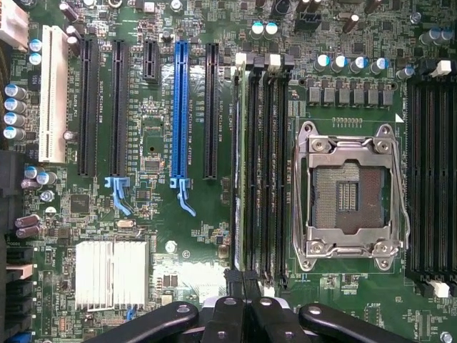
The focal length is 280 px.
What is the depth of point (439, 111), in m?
0.20
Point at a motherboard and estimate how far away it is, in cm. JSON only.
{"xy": [272, 138], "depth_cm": 19.3}
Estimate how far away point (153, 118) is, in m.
0.19
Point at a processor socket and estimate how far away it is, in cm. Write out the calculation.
Location: (346, 176)
Edges: (350, 136), (350, 257)
Span in pixels = 257 - 136 = 121 px
True span ≈ 8.3 cm
Distance = focal length × true span / span in pixels = 280 × 8.3 / 121 = 19.2 cm
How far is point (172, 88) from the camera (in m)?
0.19
